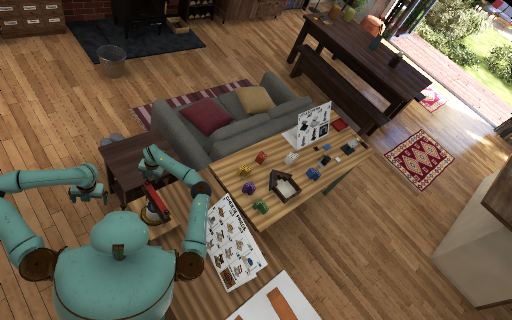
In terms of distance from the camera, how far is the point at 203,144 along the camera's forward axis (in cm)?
250.0

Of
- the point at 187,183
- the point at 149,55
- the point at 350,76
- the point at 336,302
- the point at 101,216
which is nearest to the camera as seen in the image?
the point at 187,183

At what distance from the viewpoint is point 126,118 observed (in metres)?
2.94

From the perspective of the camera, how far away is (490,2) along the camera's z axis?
647.09 inches

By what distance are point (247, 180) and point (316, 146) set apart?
734 mm

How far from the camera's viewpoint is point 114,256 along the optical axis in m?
0.95

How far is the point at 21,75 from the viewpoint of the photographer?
9.301ft

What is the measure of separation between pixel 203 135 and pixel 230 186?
2.696ft

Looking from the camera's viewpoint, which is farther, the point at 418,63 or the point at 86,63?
the point at 418,63

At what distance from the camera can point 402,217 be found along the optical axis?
337.6 cm

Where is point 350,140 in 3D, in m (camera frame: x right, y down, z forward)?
(0.839, -0.173, 2.593)

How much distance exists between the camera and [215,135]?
2.13 meters

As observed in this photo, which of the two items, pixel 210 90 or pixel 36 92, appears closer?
pixel 36 92

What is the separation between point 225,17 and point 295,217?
10.839 ft

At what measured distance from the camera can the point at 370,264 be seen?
2.85m

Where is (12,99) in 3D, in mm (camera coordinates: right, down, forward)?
(-2211, -549, 2652)

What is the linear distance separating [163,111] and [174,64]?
1.56 metres

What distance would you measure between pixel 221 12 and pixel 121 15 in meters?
1.61

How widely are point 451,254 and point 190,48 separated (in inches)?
153.10

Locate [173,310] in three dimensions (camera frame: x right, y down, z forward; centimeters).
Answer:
(-39.4, 71.9, 139.6)

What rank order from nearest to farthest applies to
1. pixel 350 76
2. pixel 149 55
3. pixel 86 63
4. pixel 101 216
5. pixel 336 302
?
pixel 101 216 → pixel 336 302 → pixel 86 63 → pixel 149 55 → pixel 350 76

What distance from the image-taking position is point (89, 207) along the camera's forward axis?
231.2 cm
